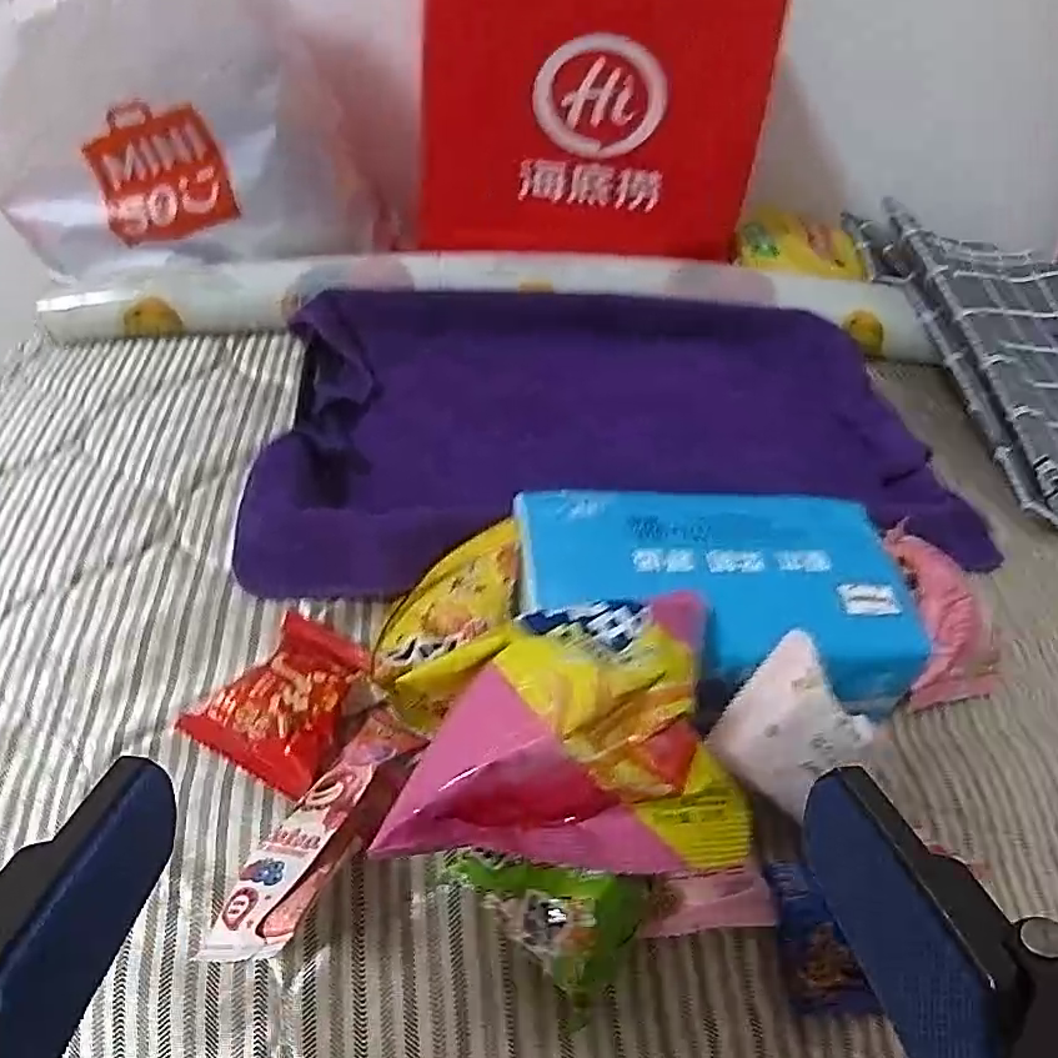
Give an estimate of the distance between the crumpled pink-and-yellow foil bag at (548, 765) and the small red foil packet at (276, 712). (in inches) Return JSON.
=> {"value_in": 4.5}
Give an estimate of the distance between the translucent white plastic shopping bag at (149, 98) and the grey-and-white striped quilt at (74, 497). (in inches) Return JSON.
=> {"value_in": 9.5}
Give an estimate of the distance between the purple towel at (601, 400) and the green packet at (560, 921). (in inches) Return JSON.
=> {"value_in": 12.4}
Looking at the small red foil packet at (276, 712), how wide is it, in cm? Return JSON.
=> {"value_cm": 4.4}
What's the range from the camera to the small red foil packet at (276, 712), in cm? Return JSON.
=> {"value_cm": 25.6}
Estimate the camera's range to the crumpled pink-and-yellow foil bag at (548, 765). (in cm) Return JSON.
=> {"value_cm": 18.2}
